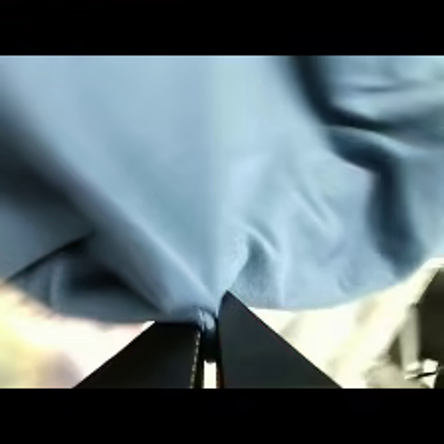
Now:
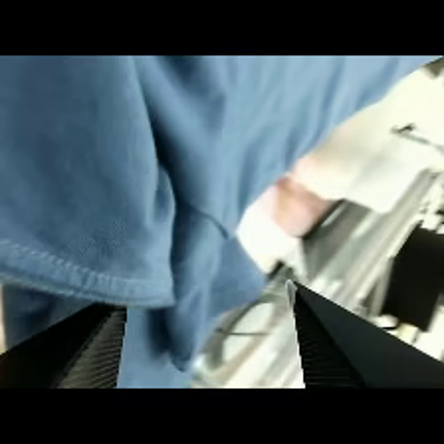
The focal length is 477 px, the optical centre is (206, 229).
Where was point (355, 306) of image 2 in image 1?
[382, 355]
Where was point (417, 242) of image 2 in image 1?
[436, 285]
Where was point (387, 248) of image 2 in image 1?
[406, 296]
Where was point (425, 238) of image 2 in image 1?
[443, 280]
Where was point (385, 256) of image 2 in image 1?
[405, 304]
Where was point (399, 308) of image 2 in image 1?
[437, 350]
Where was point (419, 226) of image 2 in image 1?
[437, 270]
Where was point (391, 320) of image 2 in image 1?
[435, 363]
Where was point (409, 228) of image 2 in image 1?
[427, 273]
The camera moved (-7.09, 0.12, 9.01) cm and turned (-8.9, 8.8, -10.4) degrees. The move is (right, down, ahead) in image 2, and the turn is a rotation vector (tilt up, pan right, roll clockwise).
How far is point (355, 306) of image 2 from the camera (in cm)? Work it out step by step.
In image 1: (382, 355)
Lens distortion: small
Corrected for the turn = (382, 355) rotated by (8.9, -8.8, 10.4) degrees = (282, 296)
Parallax in x = 282 - 355 = -73 px
Pixels from centre = 282 - 206 = 76 px
Depth = (focal length × move right - pixels from centre × move ahead) / parallax = (477 × (-7.09) - 76 × 9.01) / (-73) = (-3381.93 - 684.76) / (-73) = -4066.69 / (-73) = 55.7 cm
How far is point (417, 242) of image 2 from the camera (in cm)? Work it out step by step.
In image 1: (436, 285)
Lens distortion: small
Corrected for the turn = (436, 285) rotated by (8.9, -8.8, 10.4) degrees = (343, 241)
Parallax in x = 343 - 417 = -74 px
Pixels from centre = 343 - 206 = 137 px
Depth = (focal length × move right - pixels from centre × move ahead) / parallax = (477 × (-7.09) - 137 × 9.01) / (-74) = (-3381.93 - 1234.37) / (-74) = -4616.3 / (-74) = 62.4 cm
